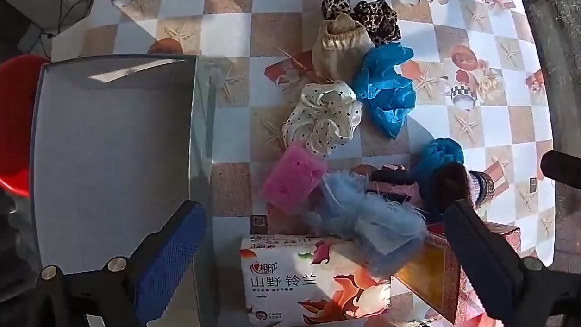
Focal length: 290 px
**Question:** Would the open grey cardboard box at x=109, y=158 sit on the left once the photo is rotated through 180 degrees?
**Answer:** no

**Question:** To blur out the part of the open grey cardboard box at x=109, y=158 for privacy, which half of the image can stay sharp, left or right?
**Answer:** right

